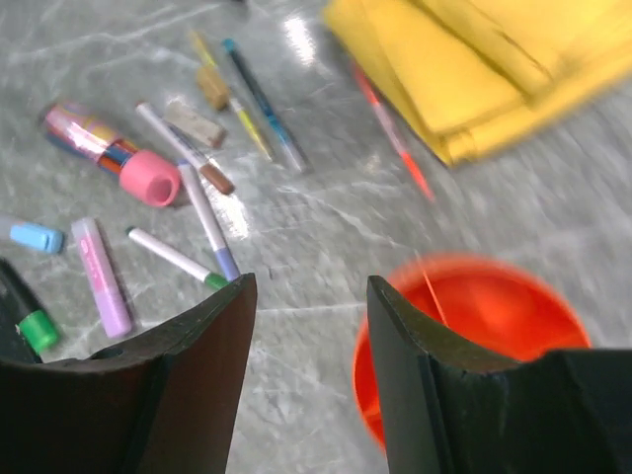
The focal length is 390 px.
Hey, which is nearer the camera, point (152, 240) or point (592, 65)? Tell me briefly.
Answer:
It's point (592, 65).
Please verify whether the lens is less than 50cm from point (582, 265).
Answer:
yes
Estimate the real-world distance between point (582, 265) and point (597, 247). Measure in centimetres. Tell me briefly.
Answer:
roughly 1.9cm
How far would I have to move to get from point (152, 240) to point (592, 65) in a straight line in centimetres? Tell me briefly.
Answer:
About 40.2cm apart.
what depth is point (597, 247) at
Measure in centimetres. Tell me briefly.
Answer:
Approximately 31.8cm.
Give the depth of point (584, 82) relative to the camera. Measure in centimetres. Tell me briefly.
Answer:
About 30.4cm.
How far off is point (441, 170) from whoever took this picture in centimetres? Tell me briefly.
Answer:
It's about 33.4cm away.
